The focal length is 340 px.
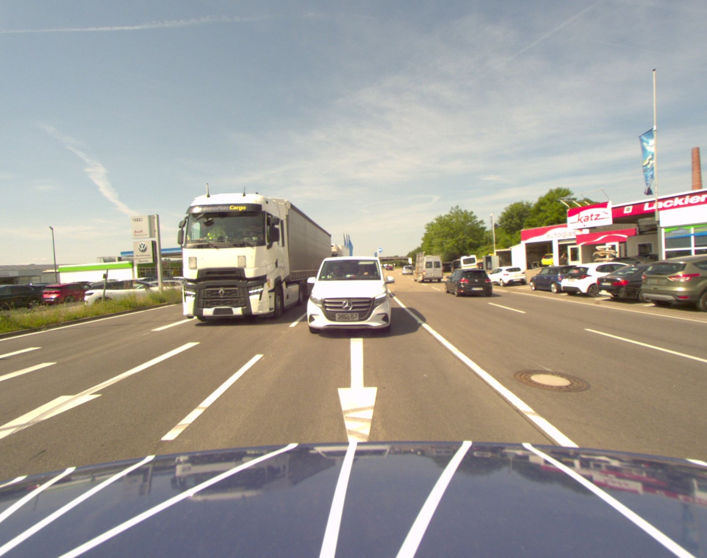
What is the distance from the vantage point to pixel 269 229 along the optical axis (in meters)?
10.4

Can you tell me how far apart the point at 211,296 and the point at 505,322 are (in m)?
8.26

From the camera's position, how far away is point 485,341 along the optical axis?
7.17 metres

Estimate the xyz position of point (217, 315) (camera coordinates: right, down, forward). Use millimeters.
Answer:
(-3719, 1003, 9257)

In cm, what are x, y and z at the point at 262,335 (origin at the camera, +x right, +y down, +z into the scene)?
(-232, 142, 860)

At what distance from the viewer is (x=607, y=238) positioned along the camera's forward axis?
2975 centimetres

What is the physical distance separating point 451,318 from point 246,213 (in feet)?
22.4

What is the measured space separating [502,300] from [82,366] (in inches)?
597

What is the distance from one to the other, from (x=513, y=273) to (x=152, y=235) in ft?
75.6

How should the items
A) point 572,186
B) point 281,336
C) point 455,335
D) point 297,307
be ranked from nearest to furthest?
1. point 455,335
2. point 281,336
3. point 297,307
4. point 572,186

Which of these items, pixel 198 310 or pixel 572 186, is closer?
pixel 198 310

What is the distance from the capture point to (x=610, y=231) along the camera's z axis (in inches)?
1161

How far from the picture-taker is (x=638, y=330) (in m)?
8.12

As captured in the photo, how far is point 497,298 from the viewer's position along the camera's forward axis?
15.9 m

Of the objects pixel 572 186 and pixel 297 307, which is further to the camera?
pixel 572 186

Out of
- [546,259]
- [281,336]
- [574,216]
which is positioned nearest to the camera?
[281,336]

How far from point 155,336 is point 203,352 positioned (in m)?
2.94

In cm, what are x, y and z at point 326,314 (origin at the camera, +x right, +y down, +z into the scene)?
(-57, 76, 724)

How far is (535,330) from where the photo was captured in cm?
836

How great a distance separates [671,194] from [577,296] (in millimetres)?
9286

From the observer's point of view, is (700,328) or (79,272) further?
(79,272)

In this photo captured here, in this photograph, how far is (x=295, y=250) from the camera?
42.4ft

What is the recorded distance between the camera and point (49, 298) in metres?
23.2
